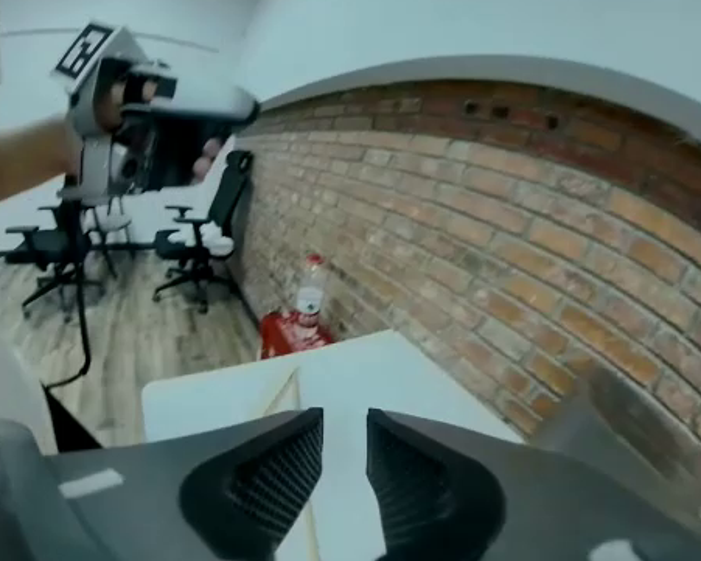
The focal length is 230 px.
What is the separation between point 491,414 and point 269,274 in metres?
1.25

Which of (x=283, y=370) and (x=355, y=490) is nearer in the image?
(x=355, y=490)

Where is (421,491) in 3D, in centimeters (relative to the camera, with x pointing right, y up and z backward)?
(2.5, -7.3, -6.2)

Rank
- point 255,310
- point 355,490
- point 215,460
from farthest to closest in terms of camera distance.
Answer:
point 255,310, point 355,490, point 215,460

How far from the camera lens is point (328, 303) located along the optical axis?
903 millimetres

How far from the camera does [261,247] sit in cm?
141.5

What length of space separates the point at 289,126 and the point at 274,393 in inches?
50.56

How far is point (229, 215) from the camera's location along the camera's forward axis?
152.6 cm

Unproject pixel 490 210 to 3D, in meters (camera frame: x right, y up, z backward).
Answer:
(0.302, 0.155, -0.459)

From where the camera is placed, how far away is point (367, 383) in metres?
0.44

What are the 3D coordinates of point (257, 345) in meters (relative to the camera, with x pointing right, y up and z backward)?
(-0.609, -0.421, -1.432)

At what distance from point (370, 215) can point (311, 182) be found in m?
0.40

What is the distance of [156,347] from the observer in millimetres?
1118

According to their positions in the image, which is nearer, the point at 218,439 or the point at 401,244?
the point at 218,439

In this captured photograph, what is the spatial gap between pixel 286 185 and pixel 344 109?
489mm

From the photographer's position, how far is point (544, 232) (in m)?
0.38

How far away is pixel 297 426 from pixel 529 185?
554 millimetres

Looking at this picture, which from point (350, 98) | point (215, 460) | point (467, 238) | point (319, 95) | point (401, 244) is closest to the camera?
point (215, 460)

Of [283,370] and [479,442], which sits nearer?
[479,442]

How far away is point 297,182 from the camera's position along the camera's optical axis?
106.0cm

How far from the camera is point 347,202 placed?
803 mm

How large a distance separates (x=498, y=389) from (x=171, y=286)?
204.7cm

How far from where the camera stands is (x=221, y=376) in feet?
1.14
